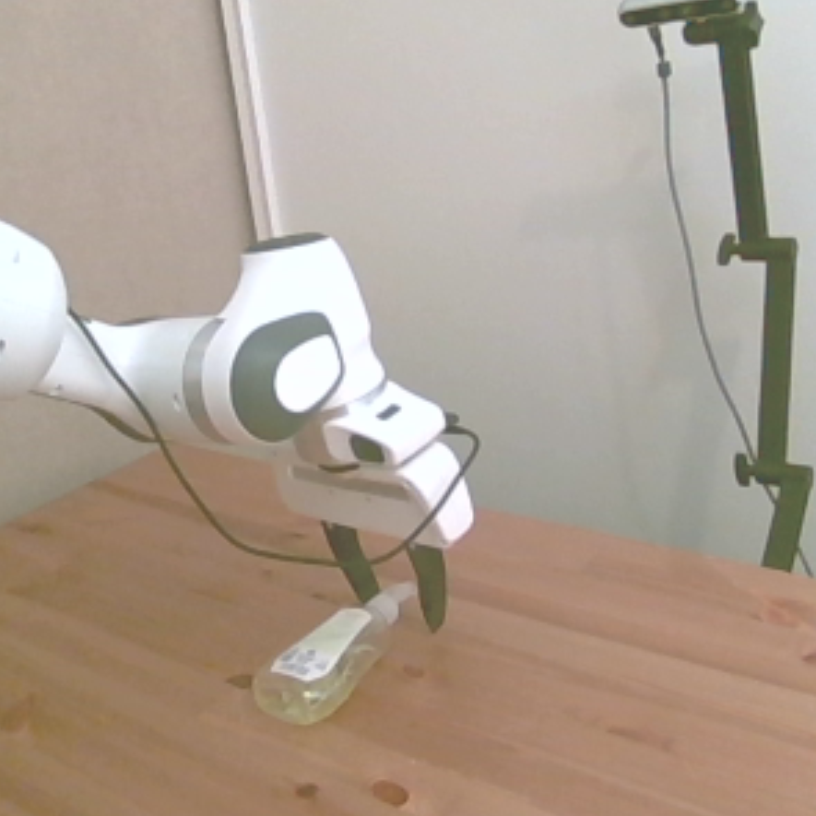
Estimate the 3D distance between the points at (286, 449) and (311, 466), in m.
0.027
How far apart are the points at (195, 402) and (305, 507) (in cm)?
22.3
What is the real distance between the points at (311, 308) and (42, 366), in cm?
23.7
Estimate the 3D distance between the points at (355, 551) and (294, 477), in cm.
8.6
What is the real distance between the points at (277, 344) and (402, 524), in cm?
20.1
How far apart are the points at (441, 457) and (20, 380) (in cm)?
34.7
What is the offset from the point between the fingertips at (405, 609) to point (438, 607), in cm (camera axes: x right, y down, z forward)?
2.4, -1.5, -4.8
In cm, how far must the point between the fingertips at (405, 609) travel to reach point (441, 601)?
5.7
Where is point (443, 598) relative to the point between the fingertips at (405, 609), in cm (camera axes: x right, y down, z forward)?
2.9, -2.1, -4.4
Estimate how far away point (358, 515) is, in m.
0.894
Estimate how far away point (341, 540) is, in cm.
94.2
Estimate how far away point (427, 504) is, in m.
0.815
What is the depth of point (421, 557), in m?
0.869
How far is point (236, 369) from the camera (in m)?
0.739
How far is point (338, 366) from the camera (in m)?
0.792
